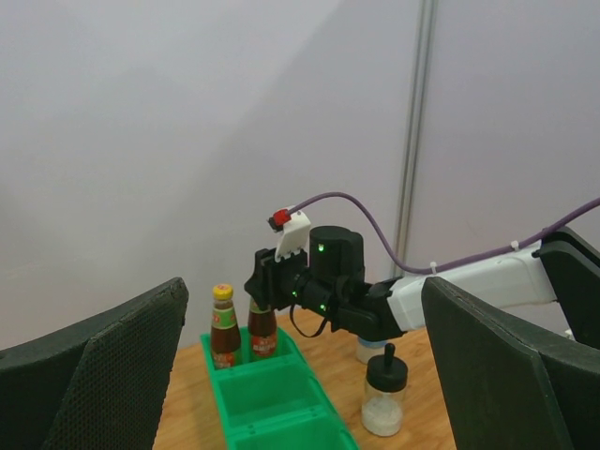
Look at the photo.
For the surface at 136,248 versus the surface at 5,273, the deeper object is the surface at 136,248.
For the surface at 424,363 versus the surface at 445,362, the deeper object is the surface at 424,363.
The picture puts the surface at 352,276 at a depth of 51.8 cm.
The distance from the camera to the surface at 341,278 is 51.7 cm.
